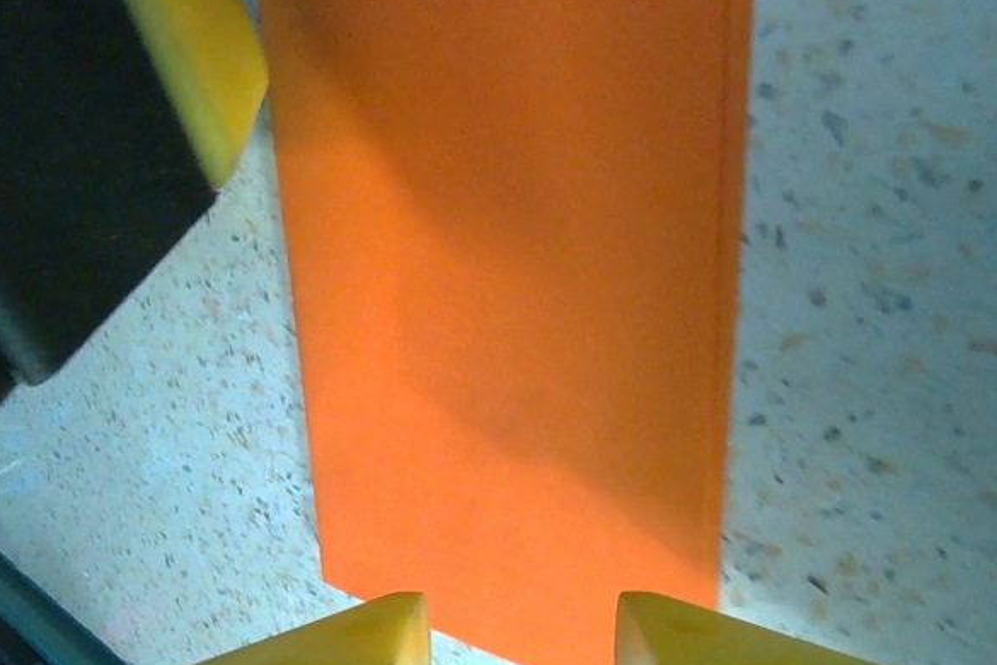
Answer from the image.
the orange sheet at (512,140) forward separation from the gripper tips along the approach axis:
0.045 meters.
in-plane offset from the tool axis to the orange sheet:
0.002 meters to the left and 0.059 meters up.
